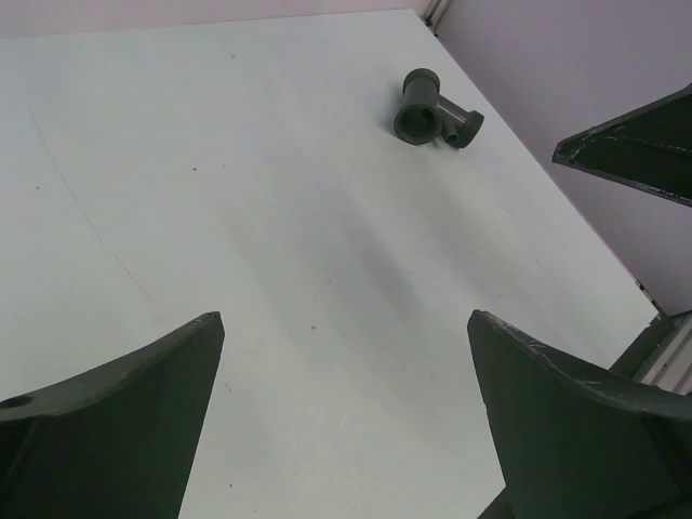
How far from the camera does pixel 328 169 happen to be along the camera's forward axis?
0.549 m

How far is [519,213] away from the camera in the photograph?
64.8cm

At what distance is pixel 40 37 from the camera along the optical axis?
48.4cm

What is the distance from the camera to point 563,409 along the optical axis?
83 millimetres

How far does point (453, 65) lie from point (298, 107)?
0.355 metres

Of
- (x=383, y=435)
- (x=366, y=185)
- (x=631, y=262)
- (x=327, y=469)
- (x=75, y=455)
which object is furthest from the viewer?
(x=631, y=262)

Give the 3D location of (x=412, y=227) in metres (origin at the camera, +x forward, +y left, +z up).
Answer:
(0.556, -0.082, 0.046)

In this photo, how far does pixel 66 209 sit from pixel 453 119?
49.4 cm

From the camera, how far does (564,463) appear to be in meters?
0.083

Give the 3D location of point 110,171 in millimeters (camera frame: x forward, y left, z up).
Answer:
(441, 252, 96)

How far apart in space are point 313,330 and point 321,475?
13.7 centimetres

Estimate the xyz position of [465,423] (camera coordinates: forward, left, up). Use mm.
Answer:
(457, -126, -174)

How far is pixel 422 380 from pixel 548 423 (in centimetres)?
38.4

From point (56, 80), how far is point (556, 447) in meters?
0.583

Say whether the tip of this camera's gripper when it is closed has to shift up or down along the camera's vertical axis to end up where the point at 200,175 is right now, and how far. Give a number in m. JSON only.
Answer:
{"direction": "up", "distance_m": 0.117}

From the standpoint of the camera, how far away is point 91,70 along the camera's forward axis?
48.8 centimetres

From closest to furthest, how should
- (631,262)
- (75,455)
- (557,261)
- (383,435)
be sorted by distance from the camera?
(75,455) → (383,435) → (557,261) → (631,262)

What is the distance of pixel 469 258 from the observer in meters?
0.567

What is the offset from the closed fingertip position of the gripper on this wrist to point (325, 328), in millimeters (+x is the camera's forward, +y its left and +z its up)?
(299, 23, -51)

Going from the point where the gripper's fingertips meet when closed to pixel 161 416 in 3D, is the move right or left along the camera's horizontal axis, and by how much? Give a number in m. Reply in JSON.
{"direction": "left", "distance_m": 0.043}

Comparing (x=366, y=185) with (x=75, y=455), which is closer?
(x=75, y=455)

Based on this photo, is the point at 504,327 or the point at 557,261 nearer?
the point at 504,327

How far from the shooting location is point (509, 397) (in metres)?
0.111

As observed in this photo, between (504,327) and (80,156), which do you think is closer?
(504,327)

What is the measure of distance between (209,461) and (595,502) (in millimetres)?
347

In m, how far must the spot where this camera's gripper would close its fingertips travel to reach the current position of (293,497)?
0.290

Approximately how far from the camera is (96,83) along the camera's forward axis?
48.3 cm
